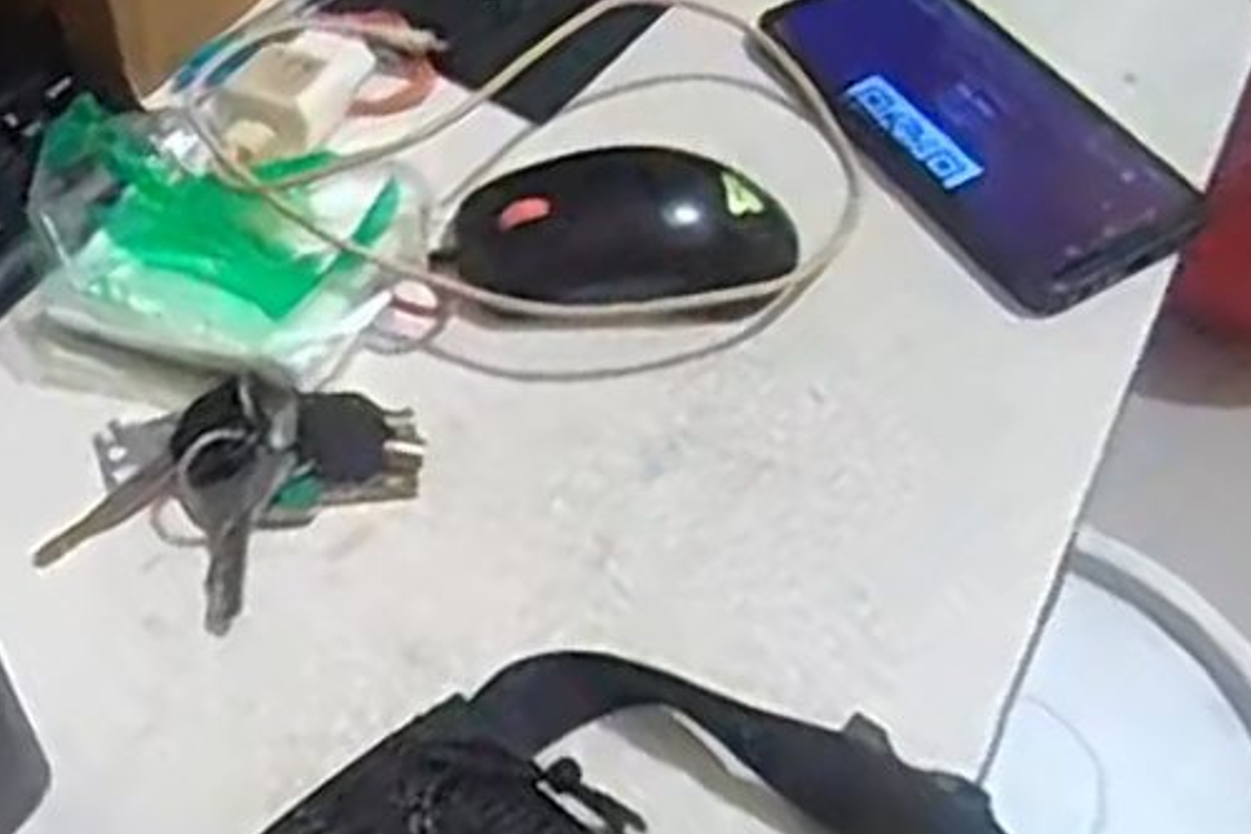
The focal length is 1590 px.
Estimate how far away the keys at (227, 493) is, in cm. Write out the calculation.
Edges: (34, 561), (424, 442)
Actual size ≈ 12.1 cm
Apparent size = √((424 − 34)² + (561 − 442)²) = 408 px
Depth = focal length × actual size / apparent size = 1590 × 12.1 / 408 = 47.2 cm
